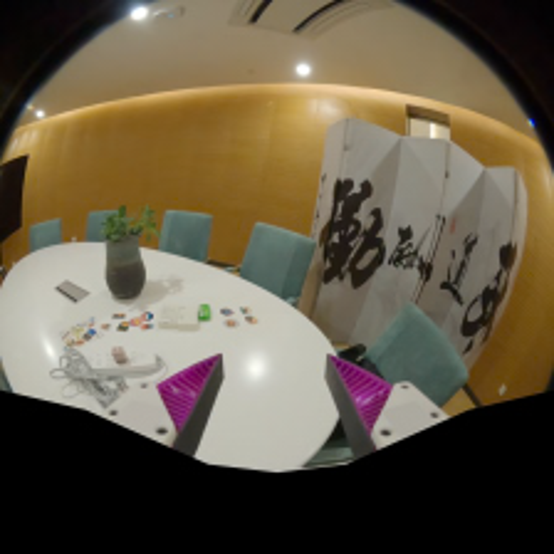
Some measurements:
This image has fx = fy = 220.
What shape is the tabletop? The tabletop is a rounded oval.
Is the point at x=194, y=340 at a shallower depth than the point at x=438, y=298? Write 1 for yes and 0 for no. 1
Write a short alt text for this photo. A gripper with purple-lined jaws reaches over a white table with a potted plant and small items, in a room with teal chairs and a calligraphy screen.
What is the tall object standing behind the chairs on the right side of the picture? A folding screen with black calligraphy
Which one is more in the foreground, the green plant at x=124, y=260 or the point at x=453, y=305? The green plant at x=124, y=260.
